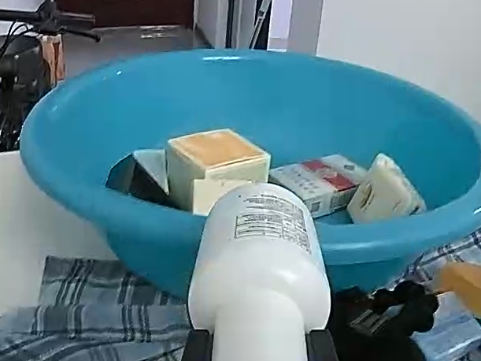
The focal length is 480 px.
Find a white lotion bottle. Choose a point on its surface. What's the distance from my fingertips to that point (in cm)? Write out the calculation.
Where the fingertips would meet: pixel (256, 345), depth: about 13.1 cm
White lotion bottle: pixel (260, 285), depth: about 12.0 cm
Ahead = object depth - fingertip depth = 12.0 - 13.1 = -1.1 cm
Right of the fingertips: about 0.1 cm
Down from the fingertips: about -1.8 cm
Total distance = sqrt(ahead^2 + right^2 + down^2) = sqrt((-1.1)^2 + 0.1^2 + (-1.8)^2) = 2.1 cm
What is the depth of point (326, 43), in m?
1.56
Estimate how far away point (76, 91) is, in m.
0.36
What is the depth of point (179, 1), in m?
3.80
